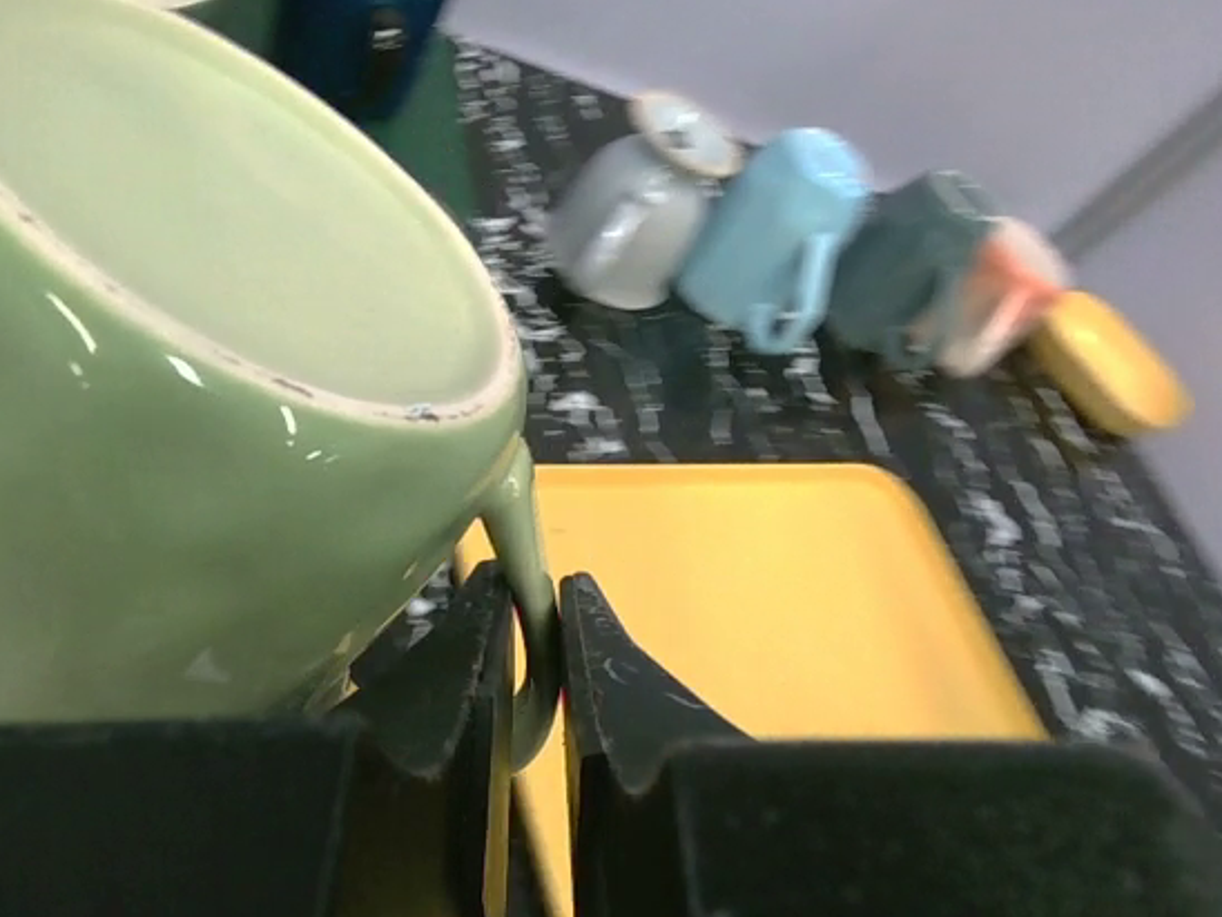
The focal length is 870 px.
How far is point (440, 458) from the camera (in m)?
0.089
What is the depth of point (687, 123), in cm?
47.5
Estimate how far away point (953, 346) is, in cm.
63.0
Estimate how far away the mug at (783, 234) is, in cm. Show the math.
Actual span ≈ 12.5 cm
Edge pixels: (733, 327), (836, 137)
Apparent span = √((836 - 733)² + (327 - 137)²) = 216 px
Distance = focal length × actual span / apparent span = 870 × 12.5 / 216 = 50.3 cm
